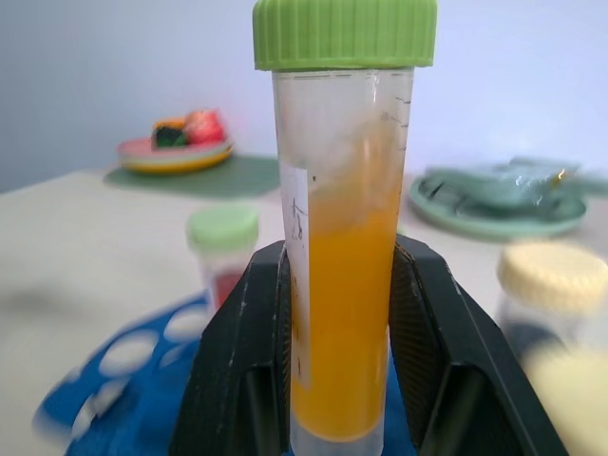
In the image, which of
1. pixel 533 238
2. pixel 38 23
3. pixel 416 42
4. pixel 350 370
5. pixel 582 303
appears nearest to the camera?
pixel 416 42

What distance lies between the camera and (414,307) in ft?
0.233

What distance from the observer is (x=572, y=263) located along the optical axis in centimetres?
13.2

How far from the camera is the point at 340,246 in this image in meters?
0.074

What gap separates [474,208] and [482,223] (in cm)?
3.8

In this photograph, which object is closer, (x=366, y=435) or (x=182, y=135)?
(x=366, y=435)

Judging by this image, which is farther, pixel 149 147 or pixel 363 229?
pixel 149 147

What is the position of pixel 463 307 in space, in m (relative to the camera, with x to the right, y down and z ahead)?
(0.028, 0.014, 0.064)

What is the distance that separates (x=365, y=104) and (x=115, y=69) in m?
0.900

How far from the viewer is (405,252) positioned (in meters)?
0.083

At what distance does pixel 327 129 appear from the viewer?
68 millimetres

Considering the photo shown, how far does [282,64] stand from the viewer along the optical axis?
0.213 feet

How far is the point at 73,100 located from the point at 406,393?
1034 millimetres

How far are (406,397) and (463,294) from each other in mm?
26

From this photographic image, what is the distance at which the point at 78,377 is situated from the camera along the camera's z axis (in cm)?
18.6

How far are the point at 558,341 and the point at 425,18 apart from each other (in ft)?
0.428

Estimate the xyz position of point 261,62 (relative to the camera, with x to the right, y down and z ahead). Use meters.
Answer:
(-0.008, -0.030, 0.069)

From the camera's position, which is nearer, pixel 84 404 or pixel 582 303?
pixel 582 303

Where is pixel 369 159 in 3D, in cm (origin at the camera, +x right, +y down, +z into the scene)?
(1.2, -1.2, 7.0)

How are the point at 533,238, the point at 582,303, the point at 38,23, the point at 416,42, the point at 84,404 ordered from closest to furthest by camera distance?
1. the point at 416,42
2. the point at 582,303
3. the point at 84,404
4. the point at 533,238
5. the point at 38,23

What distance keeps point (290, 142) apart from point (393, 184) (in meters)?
0.022

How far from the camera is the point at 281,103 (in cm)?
7.1

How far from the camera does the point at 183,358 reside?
7.86 inches
